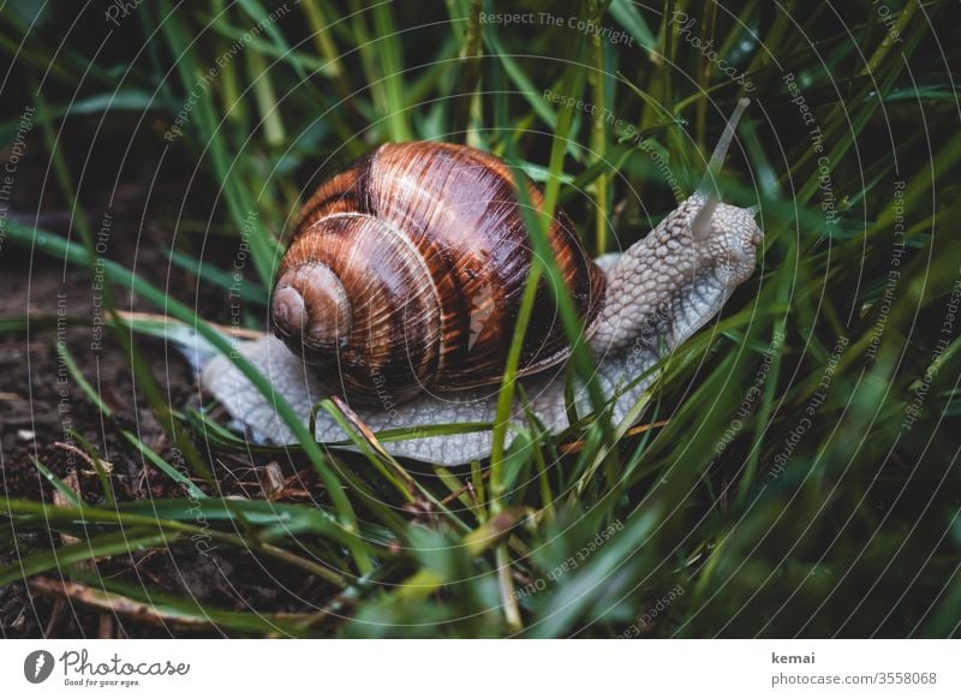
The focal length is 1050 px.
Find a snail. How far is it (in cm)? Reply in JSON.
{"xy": [455, 302], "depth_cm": 13.2}
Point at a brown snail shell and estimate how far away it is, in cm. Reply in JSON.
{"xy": [423, 274], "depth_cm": 13.2}
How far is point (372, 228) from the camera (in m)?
0.13
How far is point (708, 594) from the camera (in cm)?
11.3
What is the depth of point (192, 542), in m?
0.12
